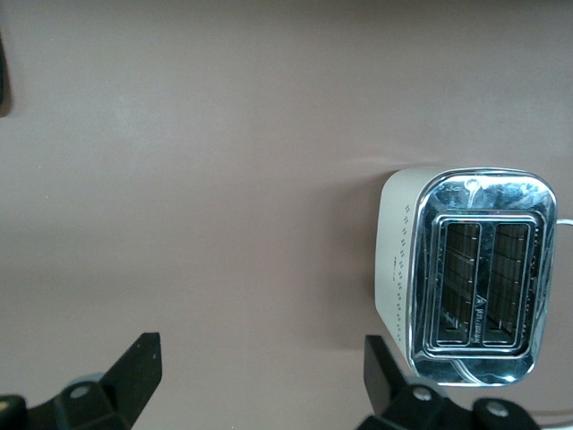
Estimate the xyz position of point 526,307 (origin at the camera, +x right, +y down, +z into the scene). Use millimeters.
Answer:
(262, 100, 377)

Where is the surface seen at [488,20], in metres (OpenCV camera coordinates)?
(0.292, -0.287, 0.502)

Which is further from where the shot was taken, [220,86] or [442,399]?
[220,86]

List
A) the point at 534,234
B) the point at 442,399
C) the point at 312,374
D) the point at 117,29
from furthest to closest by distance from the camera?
1. the point at 312,374
2. the point at 117,29
3. the point at 534,234
4. the point at 442,399

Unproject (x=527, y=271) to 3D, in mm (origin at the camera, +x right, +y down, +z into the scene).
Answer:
(259, 60, 372)

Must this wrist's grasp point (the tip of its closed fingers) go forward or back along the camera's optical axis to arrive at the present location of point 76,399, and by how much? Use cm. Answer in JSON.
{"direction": "back", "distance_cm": 6.3}

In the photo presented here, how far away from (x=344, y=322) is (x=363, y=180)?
0.232 m

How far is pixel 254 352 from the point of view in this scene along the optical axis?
0.577 metres

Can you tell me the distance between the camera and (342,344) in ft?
1.883

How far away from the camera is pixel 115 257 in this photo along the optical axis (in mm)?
555

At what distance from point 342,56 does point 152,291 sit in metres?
0.471

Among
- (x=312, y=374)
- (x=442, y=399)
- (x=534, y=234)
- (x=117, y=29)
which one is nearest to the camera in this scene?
(x=442, y=399)

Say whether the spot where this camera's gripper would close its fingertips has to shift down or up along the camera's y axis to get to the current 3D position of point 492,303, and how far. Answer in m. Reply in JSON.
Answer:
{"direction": "down", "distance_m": 0.045}

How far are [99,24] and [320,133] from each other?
0.362 metres

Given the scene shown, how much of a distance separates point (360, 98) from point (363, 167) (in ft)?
0.338

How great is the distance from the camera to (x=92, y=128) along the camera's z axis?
52.6cm

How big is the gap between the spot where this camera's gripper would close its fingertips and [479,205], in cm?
29.4

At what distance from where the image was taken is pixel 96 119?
1.721 feet

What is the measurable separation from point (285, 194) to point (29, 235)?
41.6cm

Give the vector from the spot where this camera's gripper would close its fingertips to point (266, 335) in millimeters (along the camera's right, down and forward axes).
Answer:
(-26, 137, 409)

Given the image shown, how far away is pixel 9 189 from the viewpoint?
54.0 cm

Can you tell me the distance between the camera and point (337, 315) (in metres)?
0.567

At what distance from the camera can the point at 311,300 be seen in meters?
0.563

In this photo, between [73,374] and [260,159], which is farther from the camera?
[73,374]

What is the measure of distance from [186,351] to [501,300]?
0.473 meters

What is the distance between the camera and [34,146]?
53.1 centimetres
